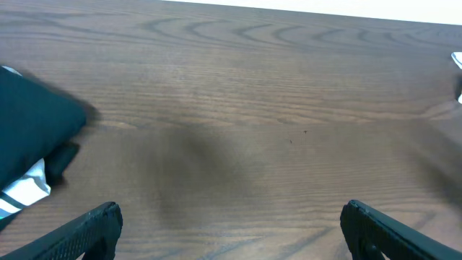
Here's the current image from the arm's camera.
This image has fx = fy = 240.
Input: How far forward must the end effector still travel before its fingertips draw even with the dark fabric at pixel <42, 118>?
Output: About 0.182 meters.
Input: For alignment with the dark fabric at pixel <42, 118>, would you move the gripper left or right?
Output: Left, as far as I can tell.
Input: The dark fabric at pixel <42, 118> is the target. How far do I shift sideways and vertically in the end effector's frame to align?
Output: It's 0.226 meters to the left and 0.035 meters down in the gripper's frame.
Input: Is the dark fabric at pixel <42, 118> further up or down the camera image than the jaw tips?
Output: The dark fabric at pixel <42, 118> is further up in the camera image.
